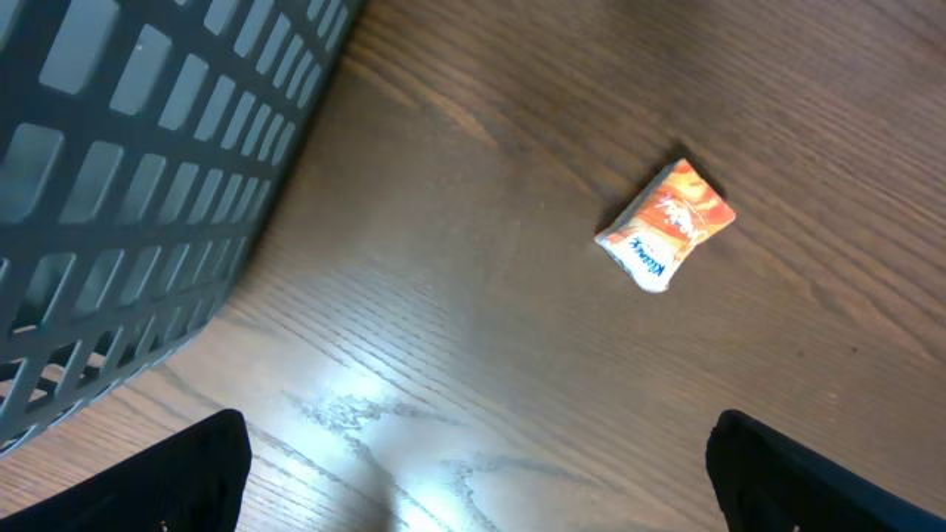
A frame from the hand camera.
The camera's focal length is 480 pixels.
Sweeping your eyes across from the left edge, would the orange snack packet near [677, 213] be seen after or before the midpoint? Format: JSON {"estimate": "after"}
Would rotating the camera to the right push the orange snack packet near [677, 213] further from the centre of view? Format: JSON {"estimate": "no"}
